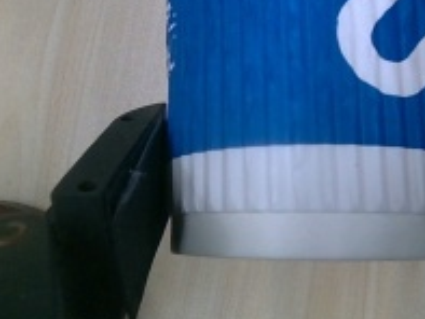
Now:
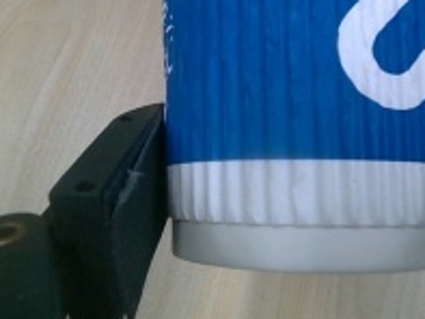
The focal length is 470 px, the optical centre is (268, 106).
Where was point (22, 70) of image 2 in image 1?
[28, 9]
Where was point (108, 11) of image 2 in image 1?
out of view
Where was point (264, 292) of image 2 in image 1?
hidden
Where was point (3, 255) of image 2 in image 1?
on the gripper
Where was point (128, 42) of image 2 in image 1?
out of view
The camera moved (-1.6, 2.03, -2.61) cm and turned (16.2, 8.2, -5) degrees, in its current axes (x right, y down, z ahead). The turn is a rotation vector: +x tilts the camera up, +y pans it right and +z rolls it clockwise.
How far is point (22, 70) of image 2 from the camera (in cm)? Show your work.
Match in image 1: (28, 9)
Lens distortion: small
Without the rotation = (28, 9) rotated by (-16.2, -8.2, 5) degrees = (-52, 116)
Disparity in x = -52 - 22 = -74 px
Pixels from centre = -52 - 268 = -320 px
Depth = (focal length · move right - pixels from centre · move ahead) / disparity = (470 · (-1.6) - (-320) · (-2.61)) / (-74) = (-752 - 835.2) / (-74) = -1587.2 / (-74) = 21.4 cm
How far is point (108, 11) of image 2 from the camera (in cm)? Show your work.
Match in image 1: out of view, so can't triangulate
Estimated depth ≈ 23.1 cm
